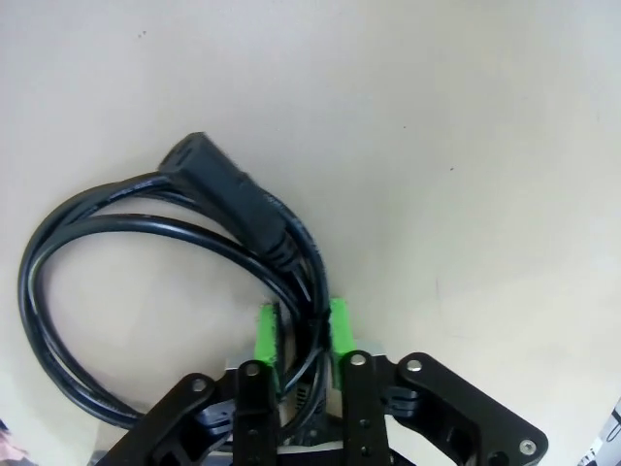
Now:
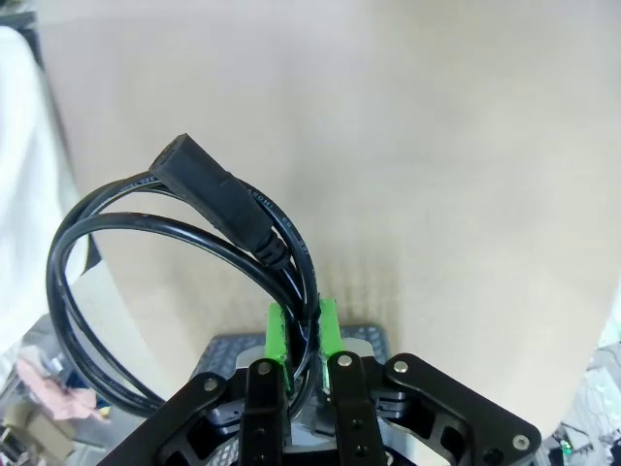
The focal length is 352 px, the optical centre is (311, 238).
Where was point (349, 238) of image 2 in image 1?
hidden
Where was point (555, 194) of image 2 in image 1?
[609, 240]
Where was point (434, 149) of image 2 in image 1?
[445, 166]
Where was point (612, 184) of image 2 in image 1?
out of view
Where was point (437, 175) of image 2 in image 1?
[447, 216]
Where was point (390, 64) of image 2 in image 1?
out of view
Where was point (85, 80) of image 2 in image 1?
out of view
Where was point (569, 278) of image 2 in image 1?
[601, 350]
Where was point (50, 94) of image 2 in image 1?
out of view
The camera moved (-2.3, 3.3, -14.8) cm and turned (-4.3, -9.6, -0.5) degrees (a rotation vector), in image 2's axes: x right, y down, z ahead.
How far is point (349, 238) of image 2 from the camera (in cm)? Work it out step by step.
In image 1: hidden, so can't triangulate
Depth by eye ≈ 31.2 cm
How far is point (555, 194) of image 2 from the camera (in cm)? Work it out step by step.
In image 1: (609, 240)
Lens distortion: too large to triangulate
Depth by eye ≈ 27.6 cm
